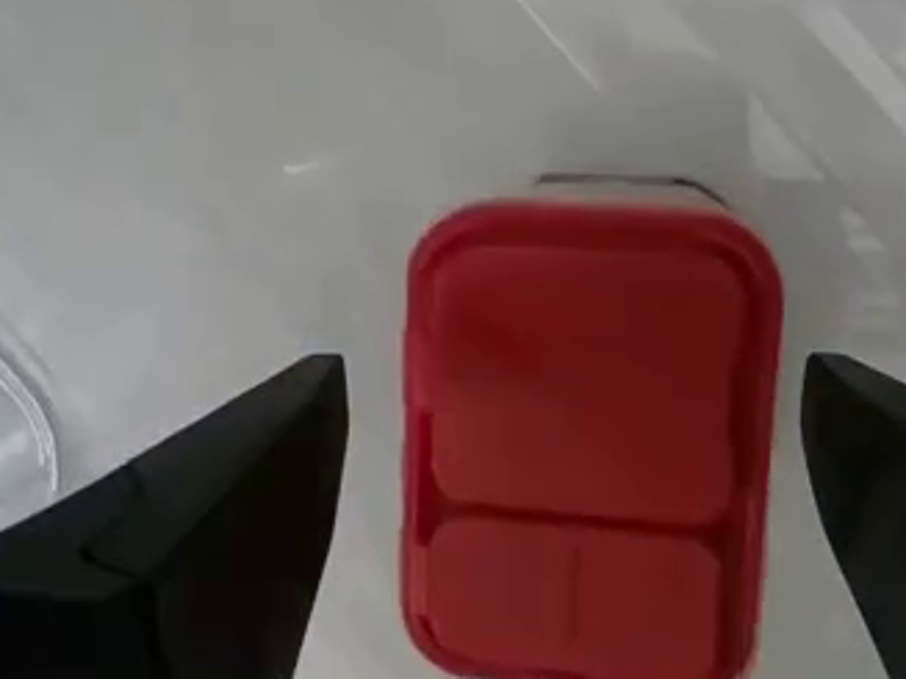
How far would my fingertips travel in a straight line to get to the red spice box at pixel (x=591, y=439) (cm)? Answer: Something like 0.5 cm.
